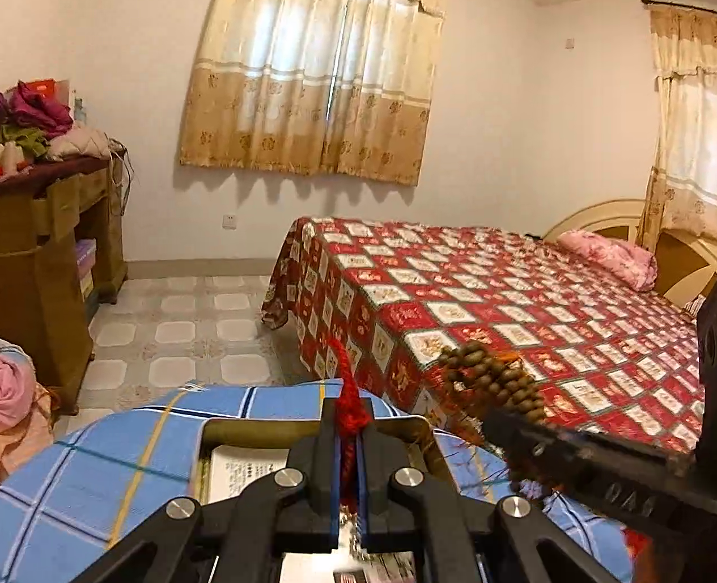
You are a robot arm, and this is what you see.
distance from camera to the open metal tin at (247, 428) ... 27cm
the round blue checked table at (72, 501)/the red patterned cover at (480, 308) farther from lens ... The red patterned cover
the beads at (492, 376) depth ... 17cm
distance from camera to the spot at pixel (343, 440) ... 10cm
